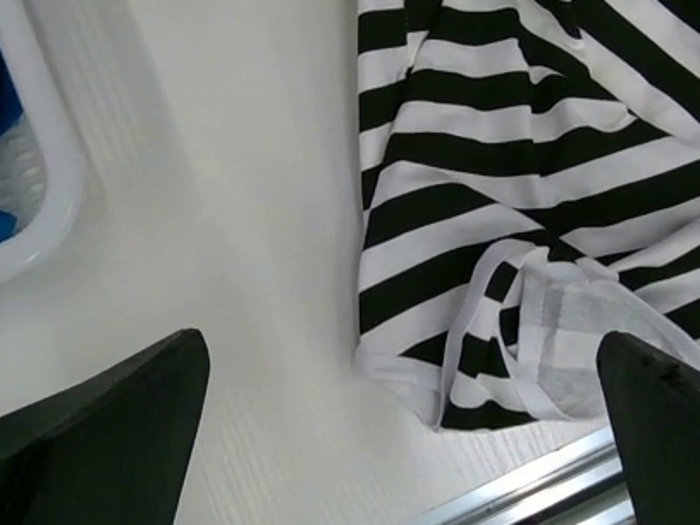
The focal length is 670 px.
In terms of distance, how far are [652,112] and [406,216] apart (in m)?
0.16

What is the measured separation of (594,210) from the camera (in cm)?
35.6

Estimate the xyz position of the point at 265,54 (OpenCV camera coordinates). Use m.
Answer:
(-0.047, -0.118, 0.388)

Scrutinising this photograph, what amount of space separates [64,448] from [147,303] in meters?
0.29

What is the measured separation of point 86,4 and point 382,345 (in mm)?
255

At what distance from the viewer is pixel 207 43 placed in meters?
0.39

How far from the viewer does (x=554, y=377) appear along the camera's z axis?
0.33 m

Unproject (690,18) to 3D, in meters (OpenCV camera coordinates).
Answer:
(0.192, -0.138, 0.360)

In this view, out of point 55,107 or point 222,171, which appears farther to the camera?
point 222,171

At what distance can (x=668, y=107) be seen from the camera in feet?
1.20

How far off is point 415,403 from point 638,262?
0.450 feet

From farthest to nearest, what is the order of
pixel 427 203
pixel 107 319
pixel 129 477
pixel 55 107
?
pixel 107 319, pixel 427 203, pixel 55 107, pixel 129 477

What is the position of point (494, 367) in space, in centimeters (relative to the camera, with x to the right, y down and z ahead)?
(7.1, 5.2, 32.6)

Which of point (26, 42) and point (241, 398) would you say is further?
point (241, 398)

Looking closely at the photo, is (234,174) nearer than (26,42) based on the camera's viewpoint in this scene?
No

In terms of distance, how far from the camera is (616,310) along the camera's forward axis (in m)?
0.32

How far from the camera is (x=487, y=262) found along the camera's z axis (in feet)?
1.04

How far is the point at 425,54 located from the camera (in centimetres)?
36.7

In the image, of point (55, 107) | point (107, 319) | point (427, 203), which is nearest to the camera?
point (55, 107)

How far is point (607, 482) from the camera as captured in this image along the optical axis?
0.35 m

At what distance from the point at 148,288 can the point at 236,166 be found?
81 mm

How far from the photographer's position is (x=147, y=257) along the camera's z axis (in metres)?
0.37

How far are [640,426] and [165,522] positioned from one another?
9.2 centimetres
